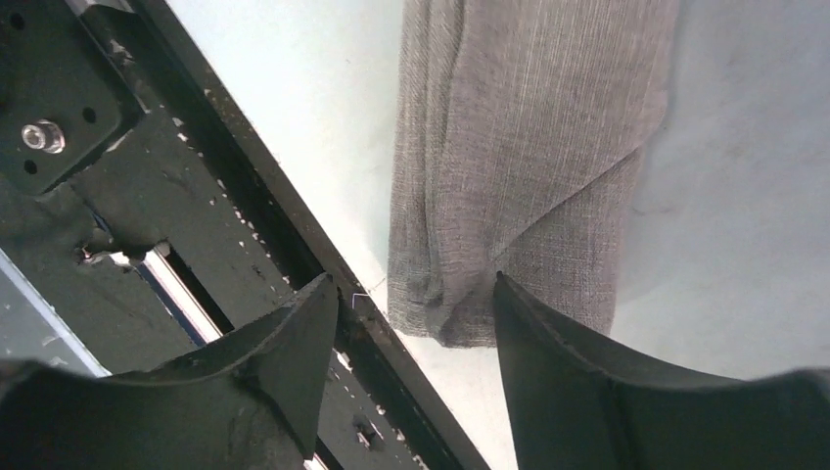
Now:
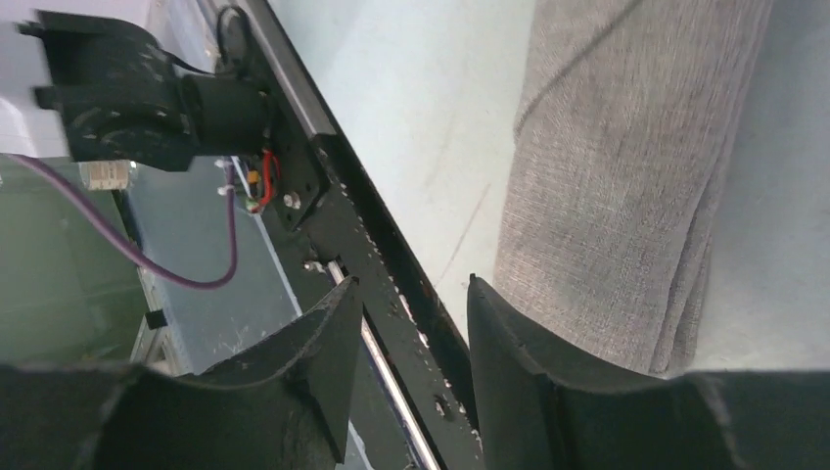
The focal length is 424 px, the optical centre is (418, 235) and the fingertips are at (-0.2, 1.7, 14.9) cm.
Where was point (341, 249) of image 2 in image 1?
[171, 229]
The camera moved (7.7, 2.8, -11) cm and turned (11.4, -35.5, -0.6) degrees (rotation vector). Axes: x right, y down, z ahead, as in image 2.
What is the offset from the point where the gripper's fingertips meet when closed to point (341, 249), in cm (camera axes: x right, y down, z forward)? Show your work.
In image 1: (171, 229)
Lens distortion: small
With the camera's turn undone = (171, 229) rotated by (-11.4, 35.5, 0.6) degrees = (456, 311)
Shift in x = 456 − 341 = 115 px
Pixels from centre = 456 − 418 = 38 px
Depth = (focal length × move right − pixels from centre × move ahead) / shift = (424 × 7.7 − 38 × (-11)) / 115 = (3264.8 − (-418)) / 115 = 3682.8 / 115 = 32.0 cm
Right of the camera = (x − centre x) × depth / focal length = (341 − 418) × 32.0 / 424 = -5.8 cm
Down from the camera = (y − centre y) × depth / focal length = (249 − 235) × 32.0 / 424 = 1.1 cm
Offset = (right, down, depth) − fingertips = (-5.8, 1.1, 32.0) − (-0.2, 1.7, 14.9) = (-5.6, -0.6, 17.1) cm
Is that point where the fingertips would close? no
